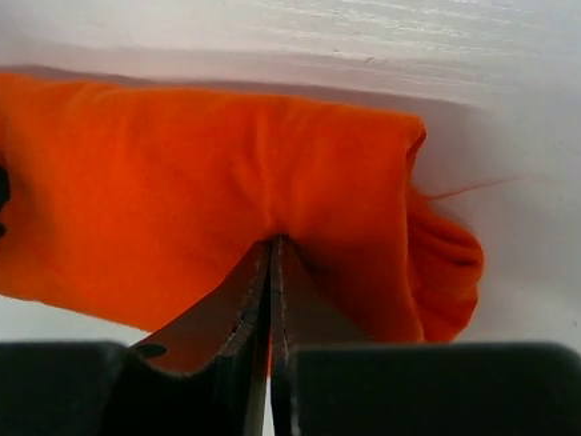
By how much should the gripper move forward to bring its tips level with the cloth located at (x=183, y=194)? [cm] About 1.5 centimeters
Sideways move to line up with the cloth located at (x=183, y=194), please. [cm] Left: 2.6 centimeters
